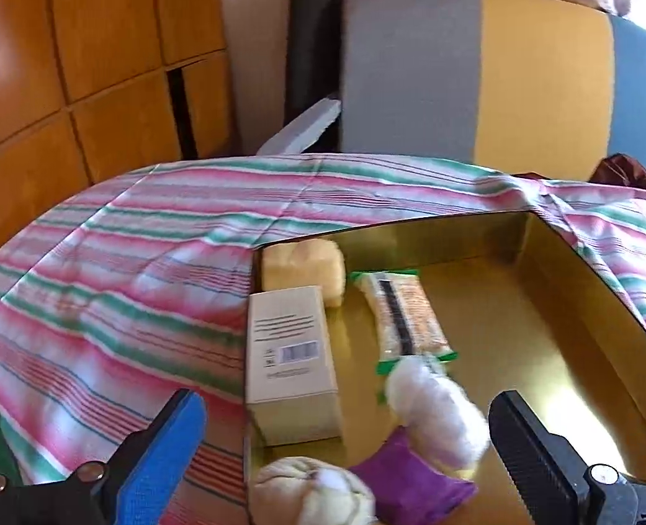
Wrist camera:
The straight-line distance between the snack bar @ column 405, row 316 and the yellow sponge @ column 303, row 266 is 8.8cm.
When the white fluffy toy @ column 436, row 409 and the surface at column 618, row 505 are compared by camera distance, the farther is the white fluffy toy @ column 436, row 409.
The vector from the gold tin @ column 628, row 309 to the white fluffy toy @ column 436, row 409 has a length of 17.2cm.
